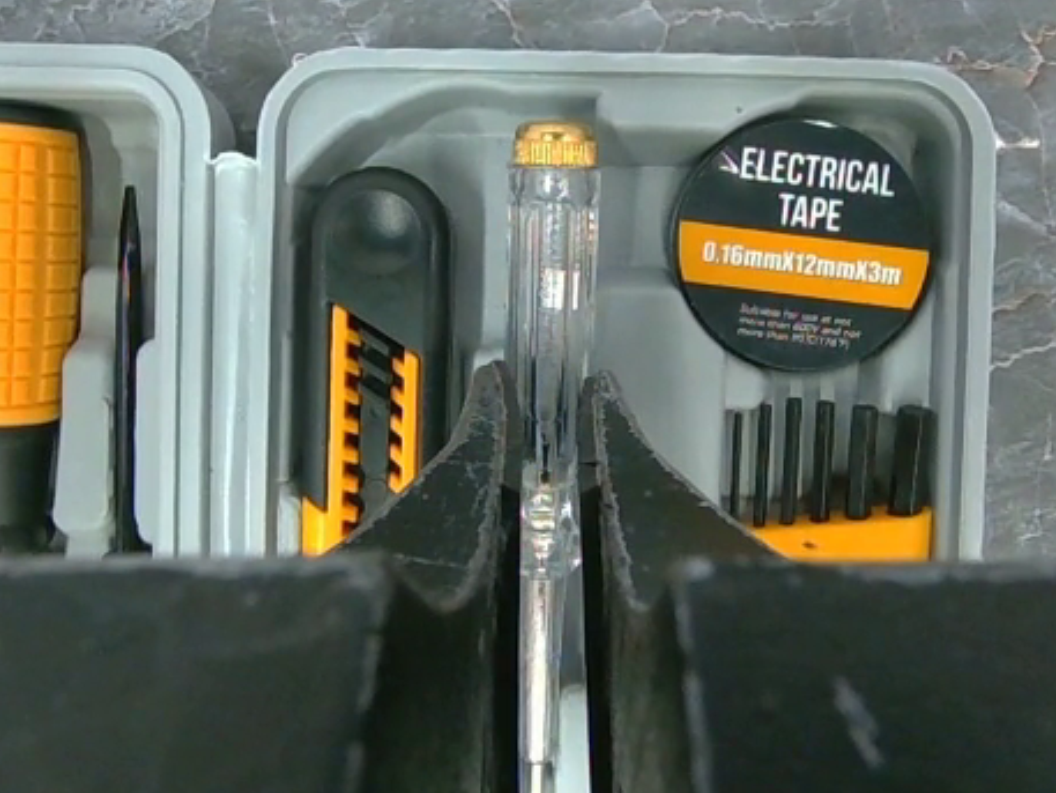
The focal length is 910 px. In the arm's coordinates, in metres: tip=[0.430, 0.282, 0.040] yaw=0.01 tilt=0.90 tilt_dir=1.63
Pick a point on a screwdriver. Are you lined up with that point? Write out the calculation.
Screwdriver: pixel (8, 255)
Spot straight below the gripper: (562, 381)
Error right in the image ≈ -0.094 m
Error up in the image ≈ 0.024 m
Image right, in the arm's axes = (cos(yaw), sin(yaw)) = (cos(0.01), sin(0.01)) = (1.000, 0.010)
Image up, in the arm's axes = (-sin(yaw), cos(yaw)) = (-0.010, 1.000)
Move = error right · image right + error up · image up = -0.094 · (1.000, 0.010) + 0.024 · (-0.010, 1.000) = (-0.094, 0.023) m
Target = tip + move = (0.430, 0.282) + (-0.094, 0.023) = (0.336, 0.305) m
Length of the move = √((-0.094)² + 0.023²) = 0.097 m
Lined up (within 0.02 m)? 0.097 ≥ 0.02, so no
